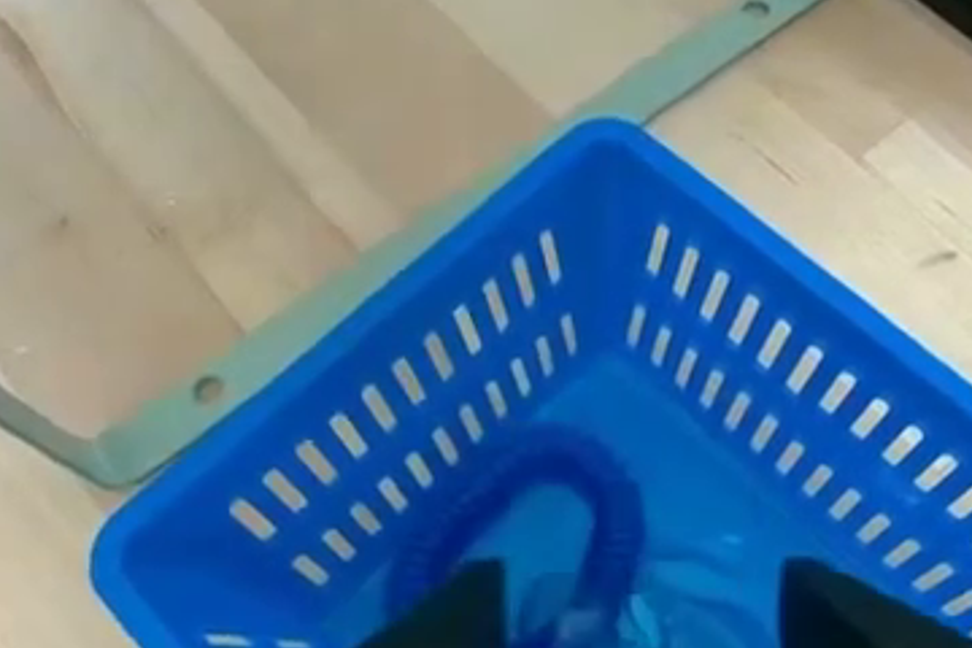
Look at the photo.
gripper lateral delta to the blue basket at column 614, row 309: Left by 2 millimeters.
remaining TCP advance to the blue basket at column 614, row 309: 87 millimeters.
